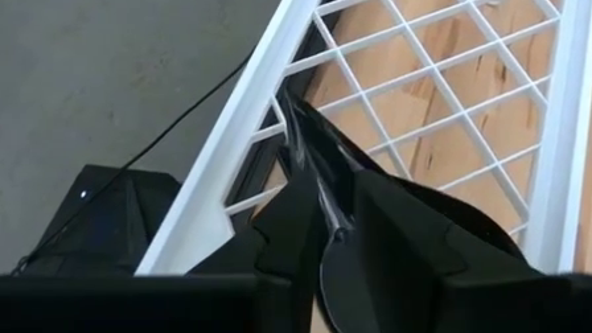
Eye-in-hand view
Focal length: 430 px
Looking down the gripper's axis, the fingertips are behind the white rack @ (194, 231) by 3.8 cm.
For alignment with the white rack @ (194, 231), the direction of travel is left.
